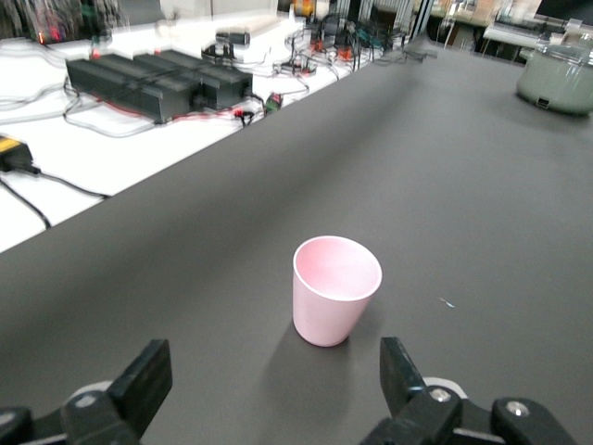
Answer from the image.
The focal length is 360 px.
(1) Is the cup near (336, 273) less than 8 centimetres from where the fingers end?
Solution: No
